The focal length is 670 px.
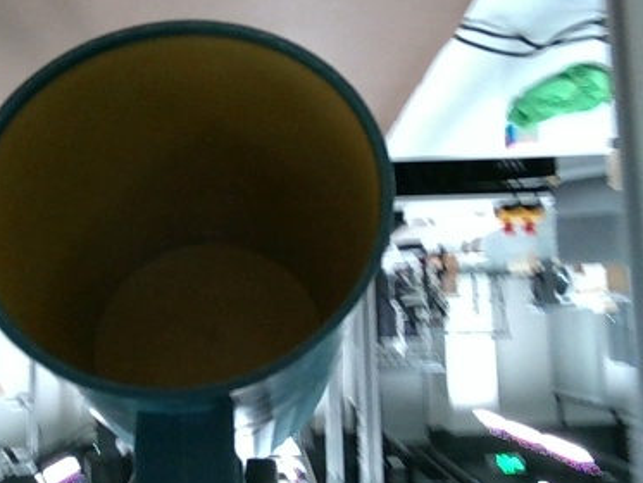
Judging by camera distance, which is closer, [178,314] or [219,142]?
[219,142]

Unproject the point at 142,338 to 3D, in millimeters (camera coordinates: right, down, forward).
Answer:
(-50, 27, 180)

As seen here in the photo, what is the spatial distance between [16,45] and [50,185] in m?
0.849

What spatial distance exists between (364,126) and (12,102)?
2.51 inches

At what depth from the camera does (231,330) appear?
18.4 cm

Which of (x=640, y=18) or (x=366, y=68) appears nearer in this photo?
(x=640, y=18)

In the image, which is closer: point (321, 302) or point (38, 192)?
point (38, 192)

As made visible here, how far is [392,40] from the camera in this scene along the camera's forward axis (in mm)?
938

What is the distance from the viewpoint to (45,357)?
10.5 centimetres

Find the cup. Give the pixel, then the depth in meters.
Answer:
[185, 188], 0.169 meters

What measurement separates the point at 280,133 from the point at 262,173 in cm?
1.7

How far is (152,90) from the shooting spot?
138 millimetres

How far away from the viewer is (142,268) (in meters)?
0.188

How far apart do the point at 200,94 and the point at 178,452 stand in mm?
74

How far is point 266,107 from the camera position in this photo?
0.141 metres

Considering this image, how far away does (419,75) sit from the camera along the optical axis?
3.501 feet

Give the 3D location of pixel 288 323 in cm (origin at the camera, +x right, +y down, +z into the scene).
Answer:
(-0.9, 2.3, 18.5)

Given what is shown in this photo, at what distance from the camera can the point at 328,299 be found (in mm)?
176
